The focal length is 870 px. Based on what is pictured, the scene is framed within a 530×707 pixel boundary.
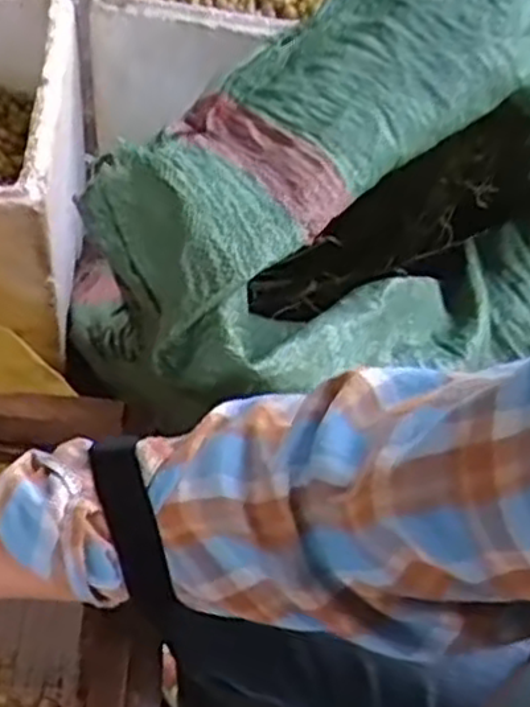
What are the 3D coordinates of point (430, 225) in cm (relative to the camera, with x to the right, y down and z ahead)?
(12.3, -9.5, 67.7)

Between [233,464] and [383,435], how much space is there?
0.07 meters

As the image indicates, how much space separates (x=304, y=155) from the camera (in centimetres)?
46.9

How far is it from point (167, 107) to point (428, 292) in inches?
25.20

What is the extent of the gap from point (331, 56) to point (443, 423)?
284 millimetres

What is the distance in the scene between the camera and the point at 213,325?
43.0 cm

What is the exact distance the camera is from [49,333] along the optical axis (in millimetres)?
936

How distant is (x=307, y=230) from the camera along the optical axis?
45.3 cm

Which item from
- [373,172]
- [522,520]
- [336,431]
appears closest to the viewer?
[522,520]

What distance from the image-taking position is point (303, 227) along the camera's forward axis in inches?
17.78

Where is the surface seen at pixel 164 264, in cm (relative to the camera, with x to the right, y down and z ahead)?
(-5.7, -4.9, 48.9)

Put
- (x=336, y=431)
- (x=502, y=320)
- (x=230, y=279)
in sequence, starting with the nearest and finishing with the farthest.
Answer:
(x=336, y=431) < (x=230, y=279) < (x=502, y=320)

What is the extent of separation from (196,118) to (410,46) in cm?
12.8

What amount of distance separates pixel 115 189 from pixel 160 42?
64.8cm

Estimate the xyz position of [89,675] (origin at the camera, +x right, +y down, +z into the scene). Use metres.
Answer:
(-0.104, 0.191, 0.498)

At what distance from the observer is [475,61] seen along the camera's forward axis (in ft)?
1.70

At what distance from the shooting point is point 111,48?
1.09 meters

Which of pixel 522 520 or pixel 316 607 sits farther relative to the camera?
pixel 316 607

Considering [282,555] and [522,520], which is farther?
[282,555]

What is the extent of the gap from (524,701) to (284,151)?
29.6 cm

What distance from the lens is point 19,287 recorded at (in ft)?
2.90

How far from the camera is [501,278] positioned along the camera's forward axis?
64.2 centimetres

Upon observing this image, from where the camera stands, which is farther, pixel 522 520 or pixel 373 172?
pixel 373 172
